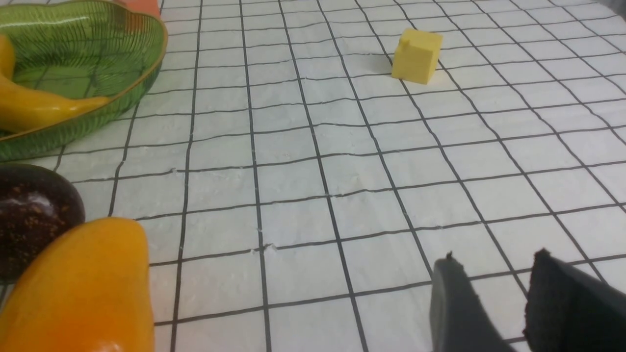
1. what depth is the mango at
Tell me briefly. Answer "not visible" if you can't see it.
19.5cm, roughly.
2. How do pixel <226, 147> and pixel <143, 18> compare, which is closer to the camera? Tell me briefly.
I'd say pixel <226, 147>.
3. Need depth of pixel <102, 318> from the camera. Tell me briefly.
18.5cm, roughly.
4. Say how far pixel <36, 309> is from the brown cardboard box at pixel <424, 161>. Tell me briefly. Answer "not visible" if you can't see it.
not visible
